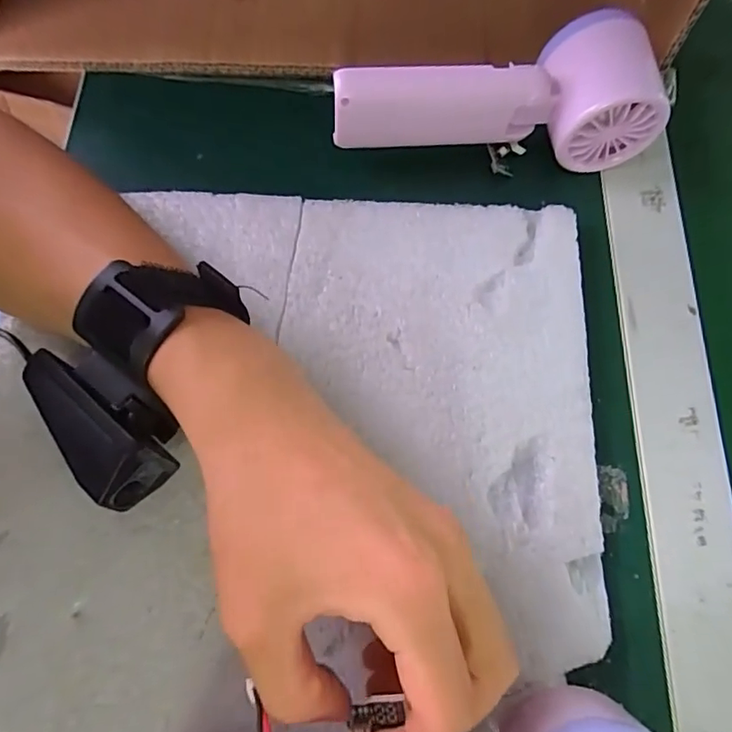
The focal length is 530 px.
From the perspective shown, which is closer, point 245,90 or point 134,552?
point 134,552

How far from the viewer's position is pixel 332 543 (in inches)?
5.87

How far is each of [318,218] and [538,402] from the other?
0.143 m

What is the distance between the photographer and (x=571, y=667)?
20.3 cm

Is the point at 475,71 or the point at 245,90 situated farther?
the point at 245,90

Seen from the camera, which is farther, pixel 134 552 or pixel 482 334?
pixel 482 334

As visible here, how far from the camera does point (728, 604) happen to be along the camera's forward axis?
220mm

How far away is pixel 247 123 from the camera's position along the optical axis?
33.8cm

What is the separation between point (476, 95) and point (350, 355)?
142mm

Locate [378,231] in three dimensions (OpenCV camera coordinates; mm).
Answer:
(7, -69, 271)

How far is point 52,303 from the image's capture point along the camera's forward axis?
8.33 inches

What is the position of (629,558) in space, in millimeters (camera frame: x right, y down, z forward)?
(116, 85, 227)

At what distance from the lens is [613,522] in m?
0.233

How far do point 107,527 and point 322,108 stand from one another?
0.256 metres

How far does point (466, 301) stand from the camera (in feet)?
0.840

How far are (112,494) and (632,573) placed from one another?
216mm

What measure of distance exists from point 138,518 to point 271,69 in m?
0.255

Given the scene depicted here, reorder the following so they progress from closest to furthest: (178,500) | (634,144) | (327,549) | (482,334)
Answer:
(327,549), (178,500), (482,334), (634,144)

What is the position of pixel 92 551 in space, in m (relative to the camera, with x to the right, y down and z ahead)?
(-0.113, 0.077, 0.218)

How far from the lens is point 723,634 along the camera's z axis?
21.5 centimetres

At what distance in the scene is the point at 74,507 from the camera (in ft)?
0.734

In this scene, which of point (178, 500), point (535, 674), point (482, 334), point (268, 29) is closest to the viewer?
point (535, 674)

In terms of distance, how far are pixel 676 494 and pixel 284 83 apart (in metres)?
0.304
